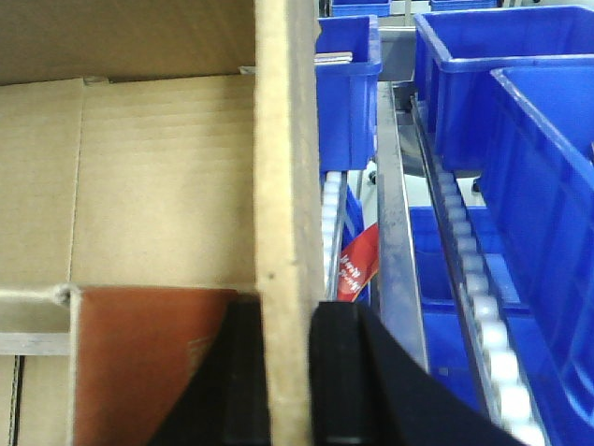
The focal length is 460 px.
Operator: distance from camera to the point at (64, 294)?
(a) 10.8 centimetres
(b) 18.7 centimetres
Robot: (a) 10.8 centimetres
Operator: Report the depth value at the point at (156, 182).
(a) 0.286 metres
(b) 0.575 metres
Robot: (a) 0.286 metres
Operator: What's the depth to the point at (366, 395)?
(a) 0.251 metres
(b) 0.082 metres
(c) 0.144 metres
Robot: (b) 0.082 metres
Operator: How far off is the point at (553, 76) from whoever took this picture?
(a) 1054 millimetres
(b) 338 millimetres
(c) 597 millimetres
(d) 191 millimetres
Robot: (c) 597 millimetres
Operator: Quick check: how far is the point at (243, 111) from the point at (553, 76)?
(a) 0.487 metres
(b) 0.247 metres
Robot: (a) 0.487 metres
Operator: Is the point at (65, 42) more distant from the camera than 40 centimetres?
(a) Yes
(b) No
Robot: (b) No
